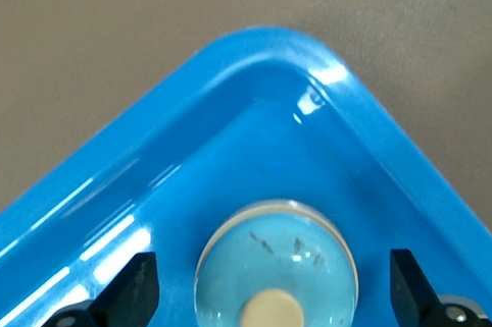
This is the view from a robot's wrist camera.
please estimate depth for the blue bell at pixel x=276, y=280

Approximately 13.5 centimeters

lateral delta fingertips to the blue bell at pixel x=276, y=280

0.3 centimeters right

